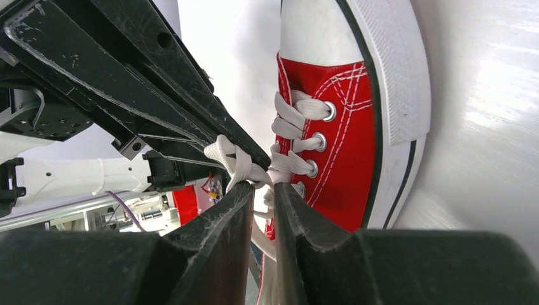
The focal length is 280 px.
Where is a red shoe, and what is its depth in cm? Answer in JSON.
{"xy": [351, 126], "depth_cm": 12.7}
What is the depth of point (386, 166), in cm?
12.7
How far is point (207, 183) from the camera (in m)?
0.611
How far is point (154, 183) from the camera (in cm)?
52.9
